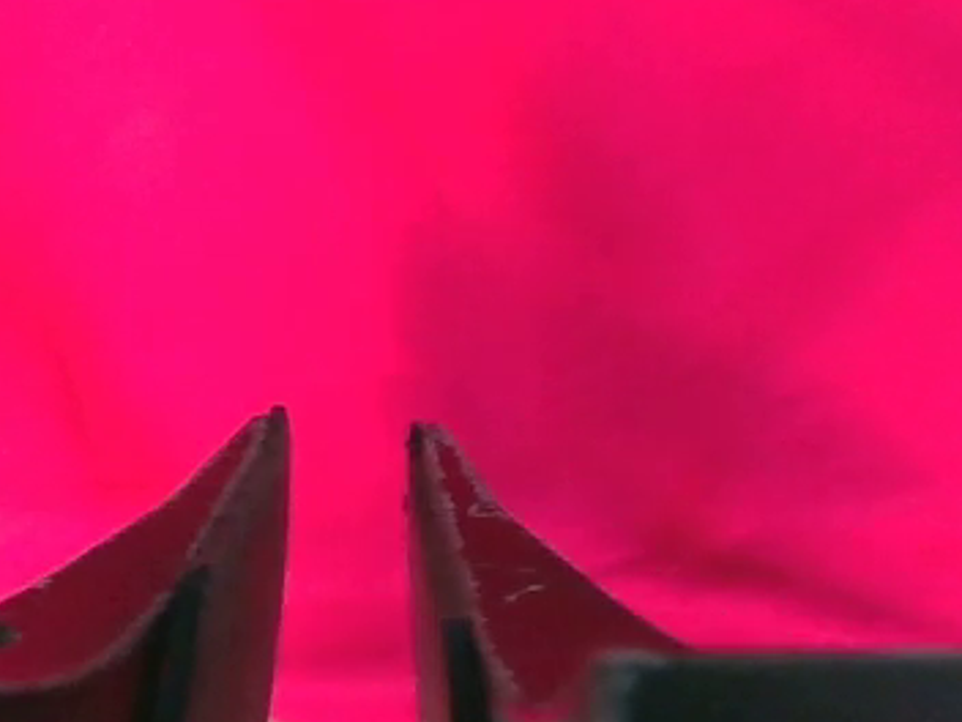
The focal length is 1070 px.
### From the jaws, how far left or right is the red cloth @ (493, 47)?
Right by 2.4 centimetres.

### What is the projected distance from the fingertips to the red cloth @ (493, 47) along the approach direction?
8.0 centimetres.

